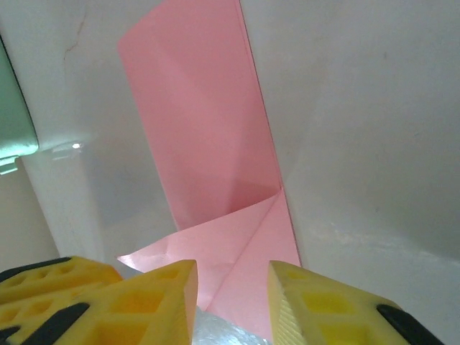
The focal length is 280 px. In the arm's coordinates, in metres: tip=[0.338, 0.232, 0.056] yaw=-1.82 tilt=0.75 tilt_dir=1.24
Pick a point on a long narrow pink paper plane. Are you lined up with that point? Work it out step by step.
Long narrow pink paper plane: pixel (187, 60)
Spot straight below the gripper: (300, 220)
Error right in the image: about -0.069 m
Error up in the image: about 0.063 m
Image right, in the arm's axes = (cos(yaw), sin(yaw)) = (cos(-1.82), sin(-1.82)) = (-0.247, -0.969)
Image up, in the arm's axes = (-sin(yaw), cos(yaw)) = (0.969, -0.247)
Move = error right * image right + error up * image up = -0.069 * (-0.247, -0.969) + 0.063 * (0.969, -0.247) = (0.078, 0.051) m
New position = tip + move = (0.338, 0.232) + (0.078, 0.051) = (0.416, 0.283) m
Distance to move = sqrt(0.078^2 + 0.051^2) = 0.093 m
Lined up (within 0.02 m)? 0.093 >= 0.02, so no
